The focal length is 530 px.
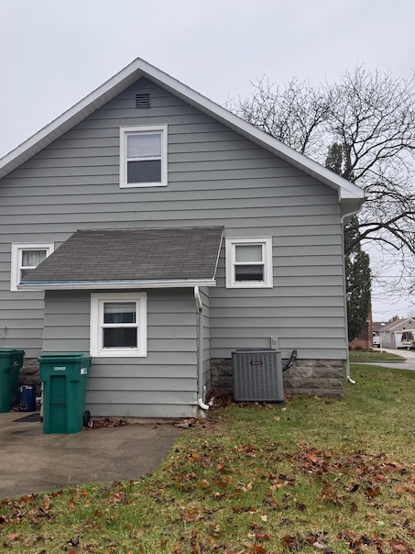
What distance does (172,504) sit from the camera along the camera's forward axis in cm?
489

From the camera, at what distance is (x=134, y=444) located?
24.1 feet

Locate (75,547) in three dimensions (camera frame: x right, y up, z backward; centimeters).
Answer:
(-99, -202, -392)

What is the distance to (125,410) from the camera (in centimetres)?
907

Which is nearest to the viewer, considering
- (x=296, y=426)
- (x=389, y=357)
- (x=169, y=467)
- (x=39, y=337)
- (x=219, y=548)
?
(x=219, y=548)

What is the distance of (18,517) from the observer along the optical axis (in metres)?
4.48

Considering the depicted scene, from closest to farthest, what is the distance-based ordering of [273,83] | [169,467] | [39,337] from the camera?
[169,467] → [39,337] → [273,83]

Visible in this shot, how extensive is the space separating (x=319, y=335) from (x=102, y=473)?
254 inches

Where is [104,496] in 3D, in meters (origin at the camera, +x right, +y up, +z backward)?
(-0.99, -2.12, -5.06)

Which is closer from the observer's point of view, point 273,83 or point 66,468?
point 66,468

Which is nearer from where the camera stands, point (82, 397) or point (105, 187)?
point (82, 397)

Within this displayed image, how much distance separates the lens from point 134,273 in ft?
29.7

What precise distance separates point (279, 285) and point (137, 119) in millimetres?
4879

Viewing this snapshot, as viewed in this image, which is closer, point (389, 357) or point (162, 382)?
point (162, 382)

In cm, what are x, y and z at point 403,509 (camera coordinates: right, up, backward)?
(175, -207, -479)

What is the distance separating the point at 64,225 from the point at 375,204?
14.2 metres

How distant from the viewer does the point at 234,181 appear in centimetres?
1152

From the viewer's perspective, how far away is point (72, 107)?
1134cm

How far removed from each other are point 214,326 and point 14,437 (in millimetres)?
4902

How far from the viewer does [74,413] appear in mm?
8152

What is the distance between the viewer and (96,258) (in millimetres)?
9899

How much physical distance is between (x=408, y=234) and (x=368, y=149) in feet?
16.5

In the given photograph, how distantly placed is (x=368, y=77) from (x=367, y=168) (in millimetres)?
3892
